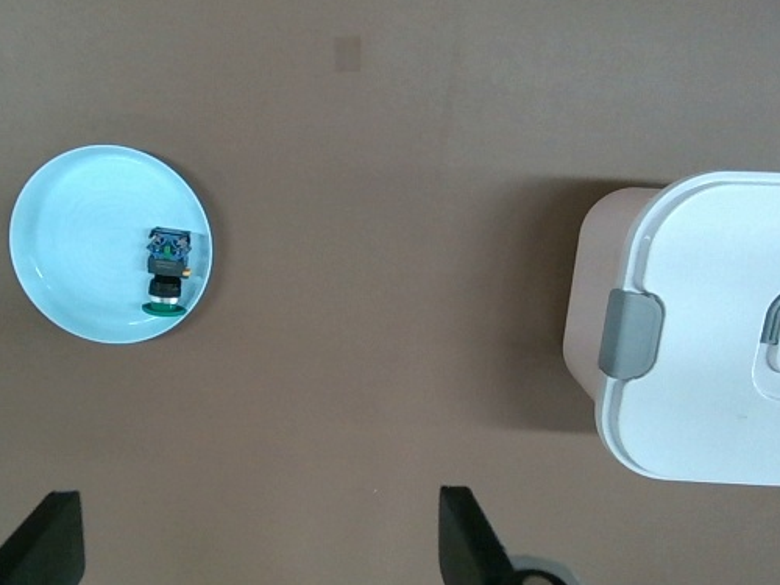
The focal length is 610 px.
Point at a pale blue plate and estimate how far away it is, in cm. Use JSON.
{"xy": [88, 209], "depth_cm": 56.1}
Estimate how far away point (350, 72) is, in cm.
53.7
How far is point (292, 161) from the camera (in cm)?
55.5
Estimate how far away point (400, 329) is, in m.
0.59
